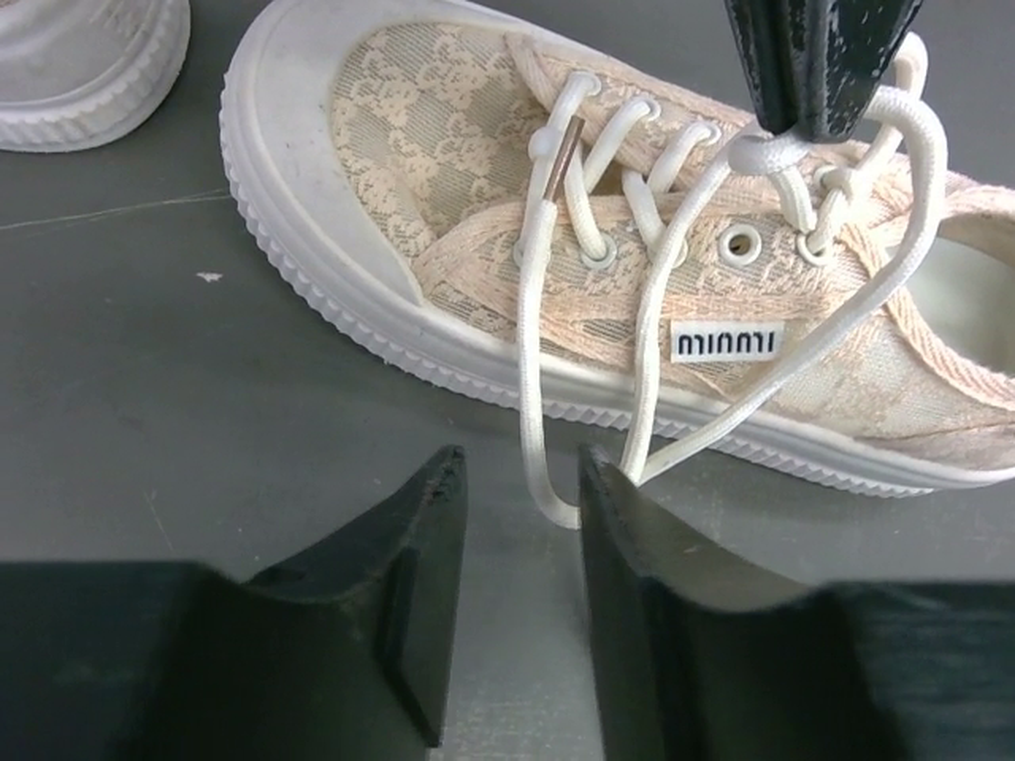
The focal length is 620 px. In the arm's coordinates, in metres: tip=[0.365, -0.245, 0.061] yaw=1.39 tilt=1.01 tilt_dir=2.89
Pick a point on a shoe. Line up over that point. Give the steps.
Shoe: at (746, 297)
Spot straight below the gripper: (519, 461)
Gap right in the picture ≈ 0.048 m
Gap up in the picture ≈ 0.036 m
Picture right, in the arm's axes = (cos(yaw), sin(yaw)) = (cos(1.39), sin(1.39)) = (0.180, 0.984)
Picture up, in the arm's axes = (-sin(yaw), cos(yaw)) = (-0.984, 0.180)
Move = gap right × picture right + gap up × picture up = 0.048 × (0.180, 0.984) + 0.036 × (-0.984, 0.180) = (-0.027, 0.054) m
Target = tip + move = (0.365, -0.245) + (-0.027, 0.054) = (0.338, -0.191) m
Distance to move = √((-0.027)² + 0.054²) = 0.060 m
Lined up before the move (within 0.02 m)? 0.060 ≥ 0.02, so no
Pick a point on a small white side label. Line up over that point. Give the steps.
Small white side label: at (695, 341)
Spot straight below the gripper: (519, 461)
Gap right in the picture ≈ 0.039 m
Gap up in the picture ≈ 0.027 m
Picture right, in the arm's axes = (cos(yaw), sin(yaw)) = (cos(1.39), sin(1.39)) = (0.180, 0.984)
Picture up, in the arm's axes = (-sin(yaw), cos(yaw)) = (-0.984, 0.180)
Move = gap right × picture right + gap up × picture up = 0.039 × (0.180, 0.984) + 0.027 × (-0.984, 0.180) = (-0.020, 0.043) m
Target = tip + move = (0.365, -0.245) + (-0.020, 0.043) = (0.345, -0.202) m
Distance to move = √((-0.020)² + 0.043²) = 0.047 m
Lined up before the move (within 0.02 m)? 0.047 ≥ 0.02, so no
